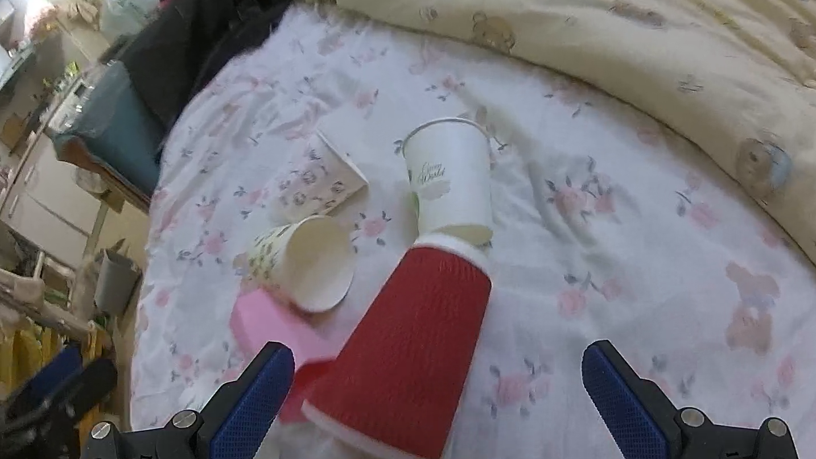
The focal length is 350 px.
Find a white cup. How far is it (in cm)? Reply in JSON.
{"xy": [446, 152], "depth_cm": 23.8}
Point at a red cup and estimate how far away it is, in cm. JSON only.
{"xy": [390, 393], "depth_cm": 15.9}
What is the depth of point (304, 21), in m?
0.56
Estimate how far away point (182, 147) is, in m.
0.43
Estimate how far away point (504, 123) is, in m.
0.30
